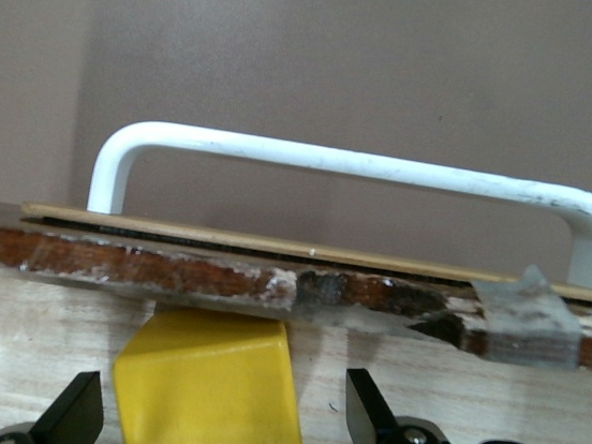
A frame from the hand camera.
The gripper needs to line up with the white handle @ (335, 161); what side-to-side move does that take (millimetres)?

36 mm right.

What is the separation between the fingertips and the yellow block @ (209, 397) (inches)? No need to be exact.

2 in.

